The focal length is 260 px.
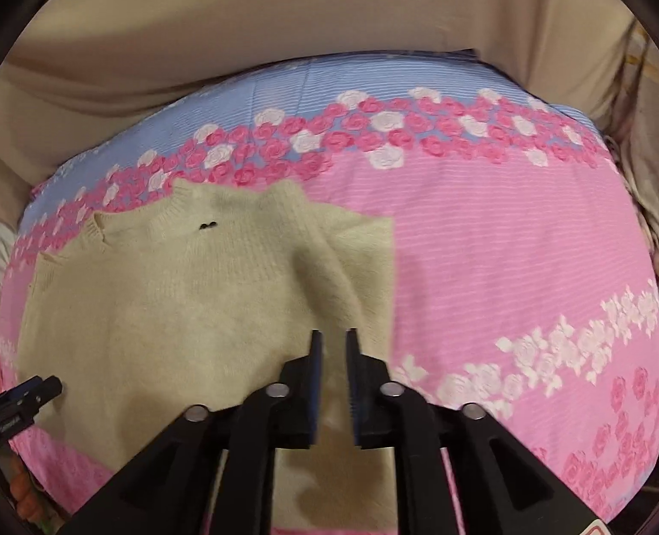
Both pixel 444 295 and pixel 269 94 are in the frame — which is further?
pixel 269 94

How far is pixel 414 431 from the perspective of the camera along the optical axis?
5.9 cm

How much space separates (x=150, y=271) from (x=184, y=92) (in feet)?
1.24

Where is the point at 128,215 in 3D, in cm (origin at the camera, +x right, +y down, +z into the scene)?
(-24.7, -6.5, 25.4)

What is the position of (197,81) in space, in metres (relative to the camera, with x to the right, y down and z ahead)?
(-0.233, -0.327, 0.340)

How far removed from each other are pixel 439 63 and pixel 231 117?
32.2 centimetres

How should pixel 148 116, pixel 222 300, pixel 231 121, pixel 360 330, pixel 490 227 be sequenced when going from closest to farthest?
pixel 360 330 → pixel 222 300 → pixel 490 227 → pixel 231 121 → pixel 148 116

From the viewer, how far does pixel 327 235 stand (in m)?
0.19

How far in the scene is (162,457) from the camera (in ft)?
0.16

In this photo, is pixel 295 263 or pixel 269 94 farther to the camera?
pixel 269 94

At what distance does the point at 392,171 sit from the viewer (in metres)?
0.24

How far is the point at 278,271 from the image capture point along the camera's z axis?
0.595 ft

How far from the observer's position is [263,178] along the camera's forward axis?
25.2 cm

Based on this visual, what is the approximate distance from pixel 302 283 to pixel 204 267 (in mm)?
83

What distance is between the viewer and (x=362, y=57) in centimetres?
31.1

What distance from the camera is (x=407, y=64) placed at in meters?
0.30

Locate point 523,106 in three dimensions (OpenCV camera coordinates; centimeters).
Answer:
(28.3, -24.1, 25.9)

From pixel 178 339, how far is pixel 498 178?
0.33 meters

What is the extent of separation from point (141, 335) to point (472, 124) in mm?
403

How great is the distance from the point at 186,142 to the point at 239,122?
82mm

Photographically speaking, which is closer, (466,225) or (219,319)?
(219,319)

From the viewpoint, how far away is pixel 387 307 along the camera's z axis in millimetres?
167

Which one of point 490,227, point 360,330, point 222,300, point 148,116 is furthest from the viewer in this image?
point 148,116
